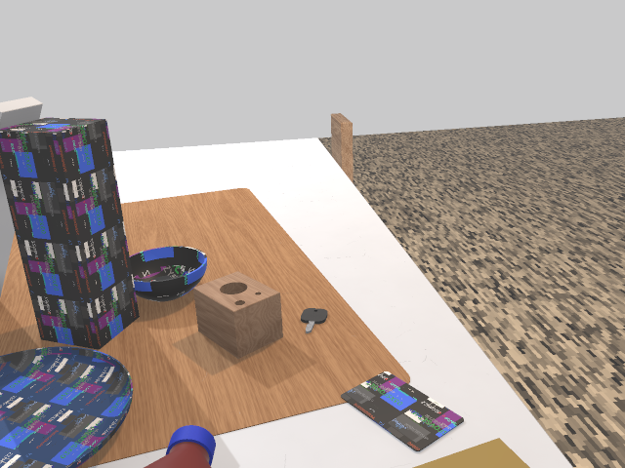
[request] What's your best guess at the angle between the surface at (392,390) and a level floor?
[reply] Approx. 0 deg.
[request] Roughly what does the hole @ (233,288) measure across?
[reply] Approx. 0.03m.
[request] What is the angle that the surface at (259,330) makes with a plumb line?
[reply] Approx. 0 deg.
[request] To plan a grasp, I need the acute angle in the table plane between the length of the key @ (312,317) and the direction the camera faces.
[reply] Approx. 14 deg.
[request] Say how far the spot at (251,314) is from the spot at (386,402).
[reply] Approx. 0.15m.
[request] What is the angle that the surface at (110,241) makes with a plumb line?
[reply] Approx. 0 deg.
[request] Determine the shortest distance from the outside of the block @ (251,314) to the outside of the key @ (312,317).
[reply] Approx. 0.02m.
